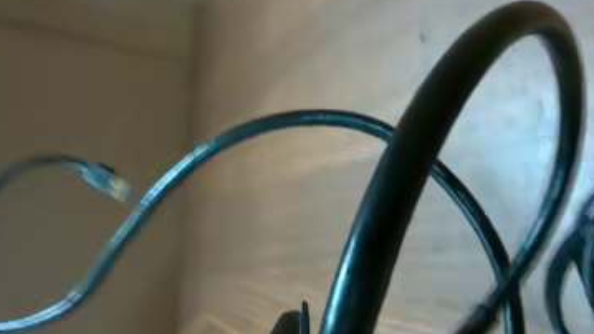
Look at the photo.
140cm: is the point at (x=265, y=20) farther than that from the camera? no
Estimate depth: the point at (x=568, y=310). Round it. Roughly 30cm from the viewpoint.
Estimate the distance that separates the point at (x=311, y=17) and the point at (x=197, y=134). Round it. Just about 39cm.
Is distance camera to the point at (x=7, y=17) smaller than 40cm? no
What is the distance between the point at (x=265, y=20) and the point at (x=57, y=186), measured point to point? Round it. Close to 45cm.
depth from camera for the point at (x=429, y=33)
Round it. The depth is 42cm.
